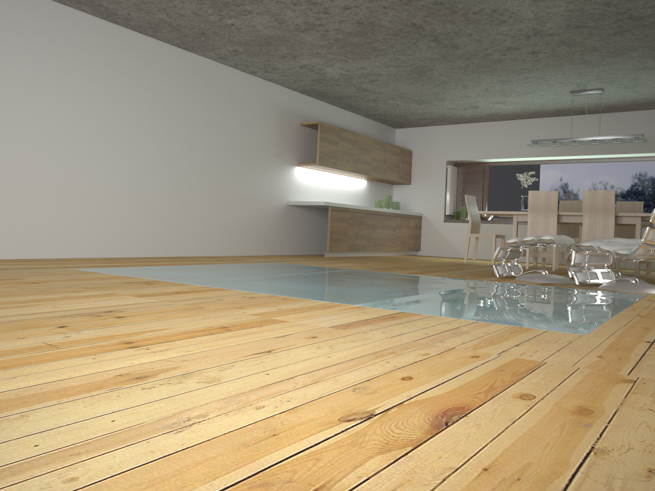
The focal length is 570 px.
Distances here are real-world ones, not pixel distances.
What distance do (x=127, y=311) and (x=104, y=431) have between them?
145 centimetres

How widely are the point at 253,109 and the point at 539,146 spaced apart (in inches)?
162

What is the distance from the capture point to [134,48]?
614 centimetres

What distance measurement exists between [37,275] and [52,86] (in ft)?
7.98

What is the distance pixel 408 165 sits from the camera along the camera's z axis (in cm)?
1079

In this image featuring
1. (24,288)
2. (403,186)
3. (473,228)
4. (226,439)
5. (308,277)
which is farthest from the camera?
(403,186)

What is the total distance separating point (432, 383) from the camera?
1441 mm

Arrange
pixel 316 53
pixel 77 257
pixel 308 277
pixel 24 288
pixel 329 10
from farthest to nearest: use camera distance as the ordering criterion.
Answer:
pixel 316 53, pixel 77 257, pixel 329 10, pixel 308 277, pixel 24 288

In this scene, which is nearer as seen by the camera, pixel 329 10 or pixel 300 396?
pixel 300 396

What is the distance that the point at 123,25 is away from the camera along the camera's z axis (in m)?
5.98

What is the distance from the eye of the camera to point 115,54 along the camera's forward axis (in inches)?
234

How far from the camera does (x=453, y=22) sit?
5472 millimetres

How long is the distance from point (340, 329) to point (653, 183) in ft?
28.2

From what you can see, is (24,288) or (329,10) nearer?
(24,288)

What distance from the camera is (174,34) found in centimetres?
619

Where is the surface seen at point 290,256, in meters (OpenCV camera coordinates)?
(-0.54, 0.40, 8.15)

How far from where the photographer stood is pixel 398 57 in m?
6.63

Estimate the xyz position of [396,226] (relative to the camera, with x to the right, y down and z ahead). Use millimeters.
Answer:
(1216, -44, 9934)

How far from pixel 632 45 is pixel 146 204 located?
17.9 feet

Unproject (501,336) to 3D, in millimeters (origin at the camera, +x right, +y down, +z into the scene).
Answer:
(666, 415, 2175)

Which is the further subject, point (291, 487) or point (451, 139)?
point (451, 139)

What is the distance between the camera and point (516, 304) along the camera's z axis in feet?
10.7

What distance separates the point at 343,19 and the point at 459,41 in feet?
4.35
